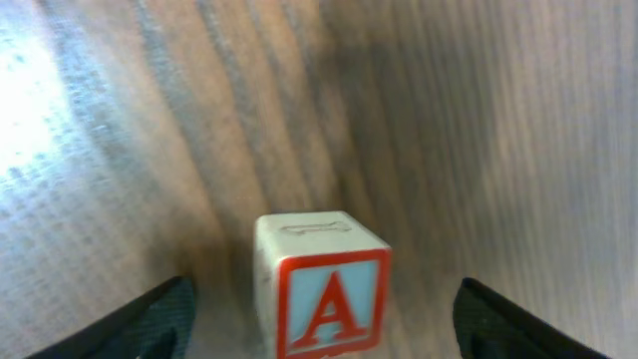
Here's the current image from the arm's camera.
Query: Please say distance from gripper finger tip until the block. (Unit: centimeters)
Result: 2.5
